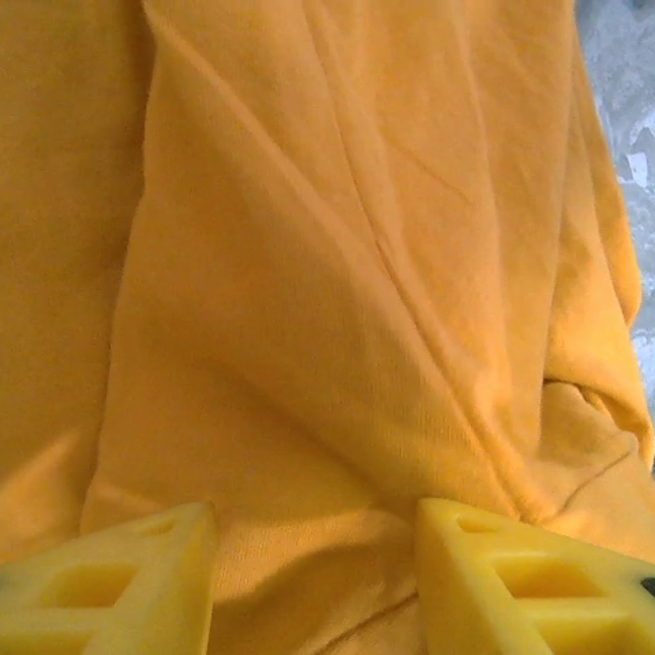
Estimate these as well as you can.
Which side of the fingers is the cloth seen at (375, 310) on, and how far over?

Right by 1.1 centimetres.

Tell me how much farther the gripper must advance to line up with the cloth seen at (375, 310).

Roughly 1.9 centimetres.

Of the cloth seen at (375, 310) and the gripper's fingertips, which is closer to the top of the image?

The cloth seen at (375, 310).

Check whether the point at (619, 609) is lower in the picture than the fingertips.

Yes.

